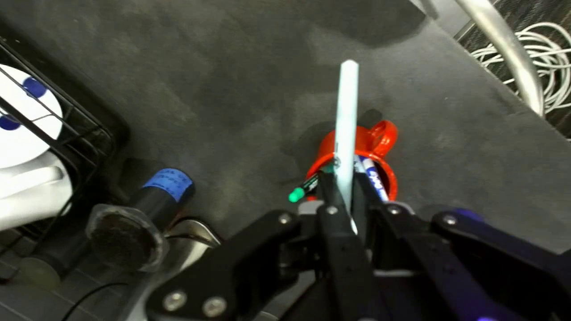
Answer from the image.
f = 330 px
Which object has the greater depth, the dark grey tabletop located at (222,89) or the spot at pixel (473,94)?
The dark grey tabletop located at (222,89).

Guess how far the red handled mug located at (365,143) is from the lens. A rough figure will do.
342 mm.

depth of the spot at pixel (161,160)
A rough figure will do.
475 mm.

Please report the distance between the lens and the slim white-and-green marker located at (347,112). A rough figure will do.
165 mm.

